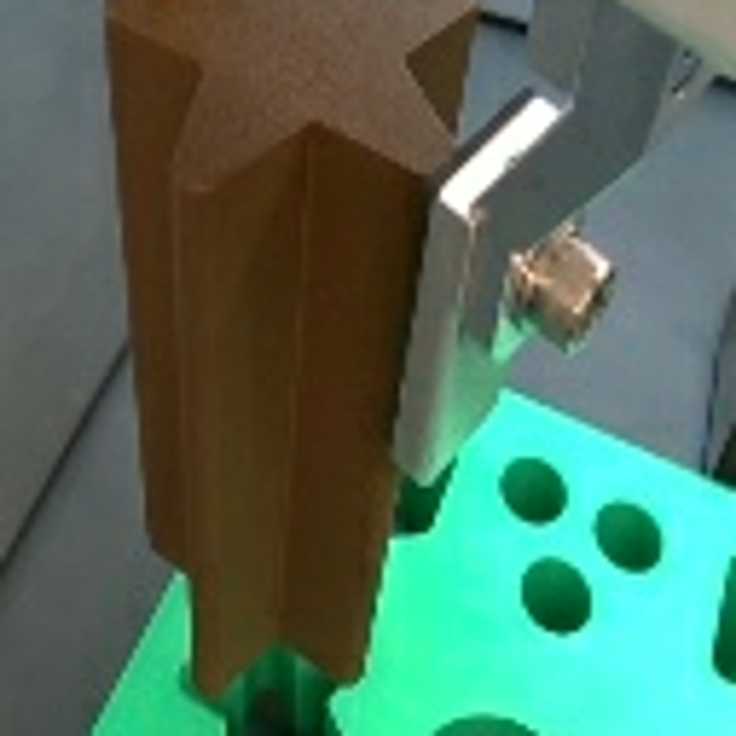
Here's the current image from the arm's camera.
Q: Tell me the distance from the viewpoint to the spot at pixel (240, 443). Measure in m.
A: 0.136m
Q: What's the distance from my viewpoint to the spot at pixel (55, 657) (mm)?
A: 315mm
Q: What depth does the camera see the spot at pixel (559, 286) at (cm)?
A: 11.2cm
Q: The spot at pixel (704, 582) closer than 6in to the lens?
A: nope
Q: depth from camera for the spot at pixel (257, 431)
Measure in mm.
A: 139mm
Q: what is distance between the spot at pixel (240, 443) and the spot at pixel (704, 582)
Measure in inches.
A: 8.0in
